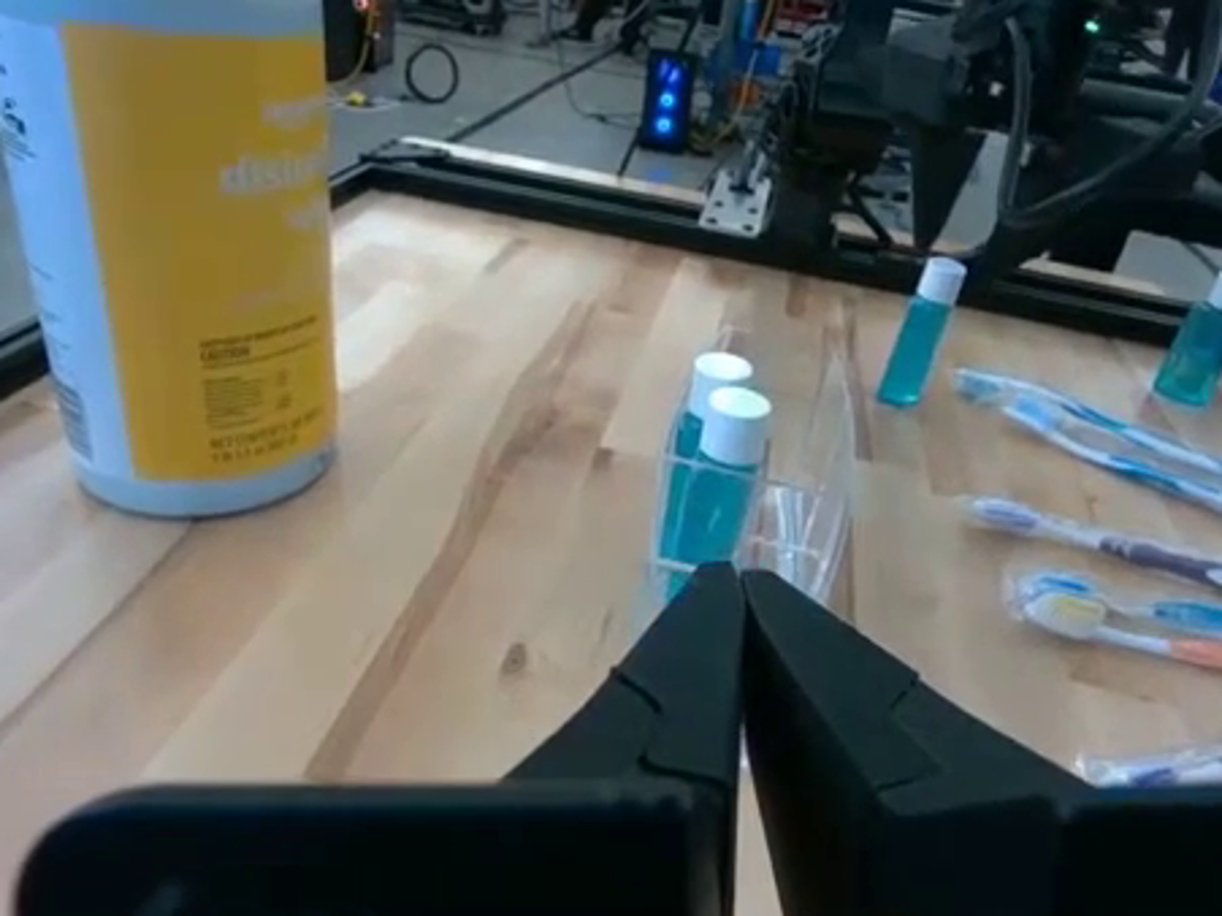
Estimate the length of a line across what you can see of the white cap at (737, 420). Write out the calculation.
Real span ≈ 2.9 cm
Edges: (729, 465), (744, 387)
Span in pixels = √((744 - 729)² + (465 - 387)²) = 79 px
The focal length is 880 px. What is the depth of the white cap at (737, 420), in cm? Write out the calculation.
Distance = focal length · real span / span in pixels = 880 · 2.9 / 79 = 32.3 cm
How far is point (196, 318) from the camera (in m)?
0.324
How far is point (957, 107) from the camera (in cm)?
45.9
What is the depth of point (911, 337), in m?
0.532
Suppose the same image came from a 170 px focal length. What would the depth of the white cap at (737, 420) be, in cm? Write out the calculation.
Distance = focal length · real span / span in pixels = 170 · 2.9 / 79 = 6.2 cm
